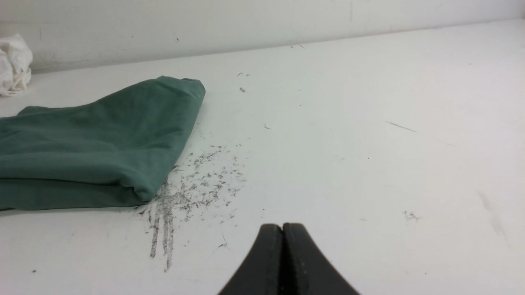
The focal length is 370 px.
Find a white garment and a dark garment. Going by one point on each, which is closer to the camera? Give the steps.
White garment: pixel (15, 51), depth ≈ 67.7 cm
Dark garment: pixel (90, 154), depth ≈ 42.6 cm
Comparison: 42.6 < 67.7
Closer: dark garment
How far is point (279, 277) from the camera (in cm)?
8.8
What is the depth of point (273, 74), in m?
0.620
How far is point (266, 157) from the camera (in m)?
0.418
